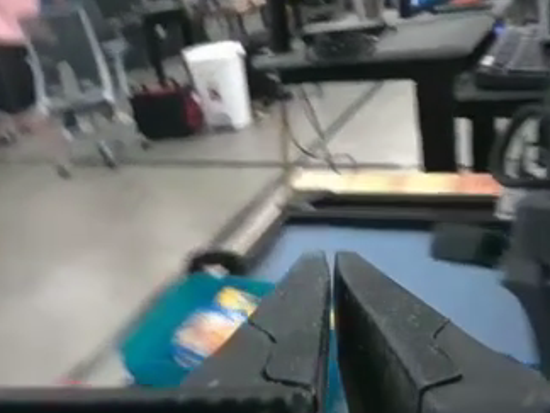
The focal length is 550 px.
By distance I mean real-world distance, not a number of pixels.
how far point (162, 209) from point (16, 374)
Straight line: 131 cm.
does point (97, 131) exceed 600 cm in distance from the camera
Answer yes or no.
No
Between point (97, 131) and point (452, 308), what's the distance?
roughly 436 cm
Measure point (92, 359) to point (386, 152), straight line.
Around 198 cm.
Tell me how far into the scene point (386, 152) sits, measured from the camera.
I'd say 322 cm.
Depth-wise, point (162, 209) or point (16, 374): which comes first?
The nearer one is point (16, 374).
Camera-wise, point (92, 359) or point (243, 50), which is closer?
Point (92, 359) sits closer.
